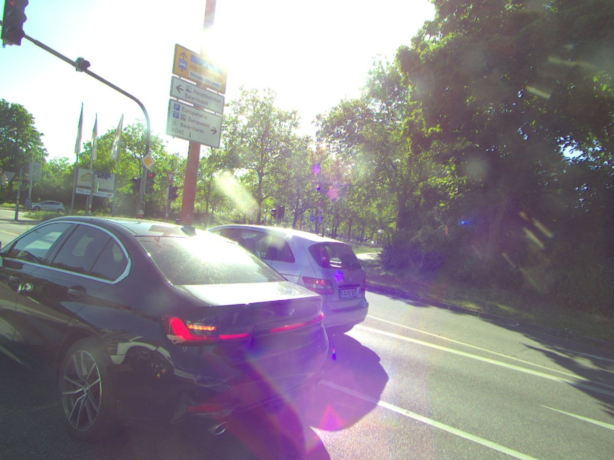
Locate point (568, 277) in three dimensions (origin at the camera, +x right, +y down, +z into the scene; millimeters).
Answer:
(8432, 1465, 11857)

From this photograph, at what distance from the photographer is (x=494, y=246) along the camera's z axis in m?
13.3

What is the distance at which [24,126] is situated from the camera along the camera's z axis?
5514 centimetres

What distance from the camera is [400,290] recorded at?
1280 centimetres

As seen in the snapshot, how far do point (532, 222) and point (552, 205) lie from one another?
1.90 m

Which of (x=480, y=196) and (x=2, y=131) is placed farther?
(x=2, y=131)

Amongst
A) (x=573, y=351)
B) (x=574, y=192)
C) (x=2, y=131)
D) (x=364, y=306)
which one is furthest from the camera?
(x=2, y=131)

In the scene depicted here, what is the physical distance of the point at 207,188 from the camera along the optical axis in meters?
54.5

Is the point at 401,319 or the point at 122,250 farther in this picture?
the point at 401,319

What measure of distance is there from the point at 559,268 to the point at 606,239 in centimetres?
211

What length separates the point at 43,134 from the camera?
6042 centimetres

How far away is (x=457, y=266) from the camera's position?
15207 millimetres

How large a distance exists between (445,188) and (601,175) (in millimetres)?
4944

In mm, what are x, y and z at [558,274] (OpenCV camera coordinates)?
(8057, 1367, 11796)

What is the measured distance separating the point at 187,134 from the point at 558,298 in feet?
42.5

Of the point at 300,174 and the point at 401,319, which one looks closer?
the point at 401,319

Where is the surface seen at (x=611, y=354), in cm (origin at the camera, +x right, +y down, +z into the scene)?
(642, 252, 767)

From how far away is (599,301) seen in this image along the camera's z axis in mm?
10463

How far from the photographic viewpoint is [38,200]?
2322 inches

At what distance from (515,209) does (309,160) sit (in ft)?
76.0

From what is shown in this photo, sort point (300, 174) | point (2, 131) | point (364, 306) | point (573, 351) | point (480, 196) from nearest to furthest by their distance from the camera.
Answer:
point (364, 306)
point (573, 351)
point (480, 196)
point (300, 174)
point (2, 131)

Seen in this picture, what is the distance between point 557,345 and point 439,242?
7.71 metres

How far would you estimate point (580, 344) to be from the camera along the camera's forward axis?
27.5 ft
